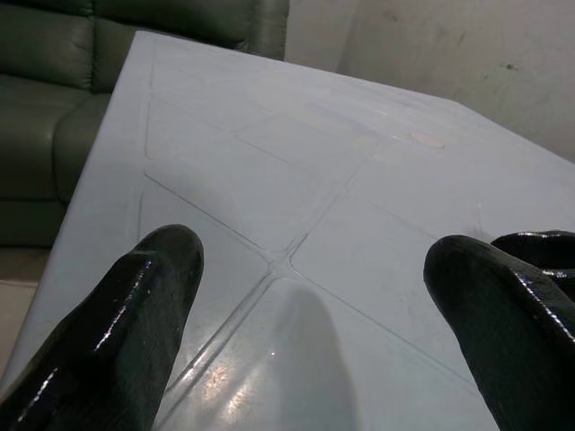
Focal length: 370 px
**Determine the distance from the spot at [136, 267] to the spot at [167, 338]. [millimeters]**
~17mm

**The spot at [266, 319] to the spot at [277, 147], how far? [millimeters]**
~201mm

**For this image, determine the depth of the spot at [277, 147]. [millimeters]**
~323mm

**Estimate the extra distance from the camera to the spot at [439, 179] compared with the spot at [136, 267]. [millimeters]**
~291mm

